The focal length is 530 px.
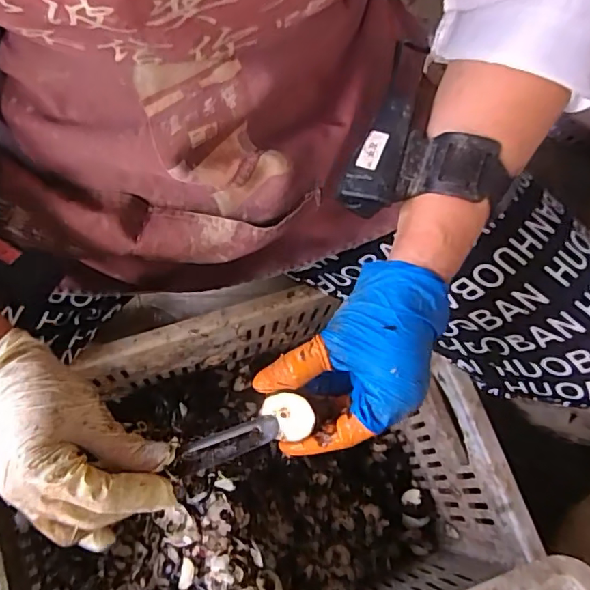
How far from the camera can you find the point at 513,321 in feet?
1.400

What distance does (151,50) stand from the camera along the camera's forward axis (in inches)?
10.76

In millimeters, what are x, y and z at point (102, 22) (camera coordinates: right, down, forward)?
(-83, -114, 229)

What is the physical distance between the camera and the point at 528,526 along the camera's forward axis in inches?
17.92

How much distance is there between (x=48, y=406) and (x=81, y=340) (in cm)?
18.2

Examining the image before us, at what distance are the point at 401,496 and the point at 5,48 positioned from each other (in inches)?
22.67

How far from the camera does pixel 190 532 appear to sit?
46.2 centimetres

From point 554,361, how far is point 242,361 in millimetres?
318

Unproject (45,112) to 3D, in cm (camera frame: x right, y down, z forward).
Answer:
(-15.8, -11.3, 33.0)

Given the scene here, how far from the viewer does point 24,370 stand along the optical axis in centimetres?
28.1

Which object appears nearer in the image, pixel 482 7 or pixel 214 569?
pixel 482 7

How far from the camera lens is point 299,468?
0.552 m

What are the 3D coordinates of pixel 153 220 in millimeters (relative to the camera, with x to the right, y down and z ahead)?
(-100, -50, 364)

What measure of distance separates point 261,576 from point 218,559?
39mm

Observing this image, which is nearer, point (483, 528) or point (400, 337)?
point (400, 337)

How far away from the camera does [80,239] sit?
0.357 m

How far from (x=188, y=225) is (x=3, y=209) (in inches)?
5.24

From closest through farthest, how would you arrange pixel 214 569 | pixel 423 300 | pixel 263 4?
pixel 263 4
pixel 423 300
pixel 214 569

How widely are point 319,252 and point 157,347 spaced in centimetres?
16.9

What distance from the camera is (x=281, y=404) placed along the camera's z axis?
31.7 cm

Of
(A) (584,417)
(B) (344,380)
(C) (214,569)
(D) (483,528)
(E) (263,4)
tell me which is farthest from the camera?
(A) (584,417)

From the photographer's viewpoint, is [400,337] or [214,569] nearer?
[400,337]

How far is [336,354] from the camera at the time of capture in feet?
1.006
